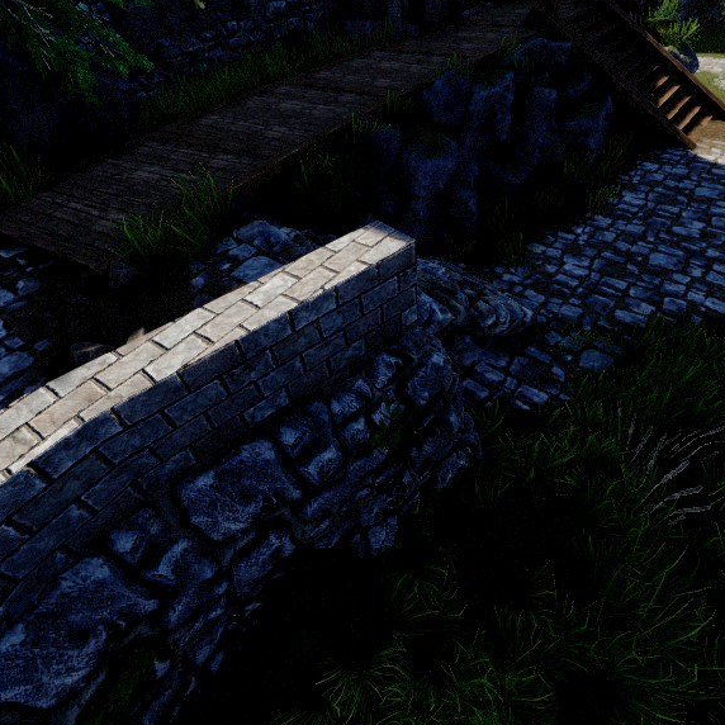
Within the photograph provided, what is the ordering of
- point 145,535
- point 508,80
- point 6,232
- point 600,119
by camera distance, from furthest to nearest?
point 600,119 → point 508,80 → point 6,232 → point 145,535

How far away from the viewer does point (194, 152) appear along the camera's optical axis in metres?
6.10

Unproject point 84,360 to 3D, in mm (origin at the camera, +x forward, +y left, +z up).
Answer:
(3145, 2113, 14)

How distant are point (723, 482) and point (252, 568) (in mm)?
4348

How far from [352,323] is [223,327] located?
90 cm

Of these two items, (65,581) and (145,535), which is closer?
(65,581)

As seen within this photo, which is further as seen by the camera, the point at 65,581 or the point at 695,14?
the point at 695,14

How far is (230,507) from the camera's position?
2.66m

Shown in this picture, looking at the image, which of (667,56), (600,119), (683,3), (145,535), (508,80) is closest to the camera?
(145,535)

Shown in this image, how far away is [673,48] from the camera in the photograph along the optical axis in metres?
11.2

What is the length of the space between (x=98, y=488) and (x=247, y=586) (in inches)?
49.8

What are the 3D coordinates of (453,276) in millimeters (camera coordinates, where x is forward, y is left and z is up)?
(5469, -1234, 1158)

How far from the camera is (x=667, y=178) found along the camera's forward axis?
833 centimetres

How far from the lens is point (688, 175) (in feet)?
27.3

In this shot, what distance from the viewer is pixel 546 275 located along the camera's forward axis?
656 cm

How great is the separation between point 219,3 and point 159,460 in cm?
1138

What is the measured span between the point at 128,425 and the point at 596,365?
207 inches

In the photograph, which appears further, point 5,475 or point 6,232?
point 6,232

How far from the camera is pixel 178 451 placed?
99.0 inches

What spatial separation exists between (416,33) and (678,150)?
22.6 feet

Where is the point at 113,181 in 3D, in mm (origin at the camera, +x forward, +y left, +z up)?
(5622, 3373, 2452)

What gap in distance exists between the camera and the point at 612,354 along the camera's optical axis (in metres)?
5.31

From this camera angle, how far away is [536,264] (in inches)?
267
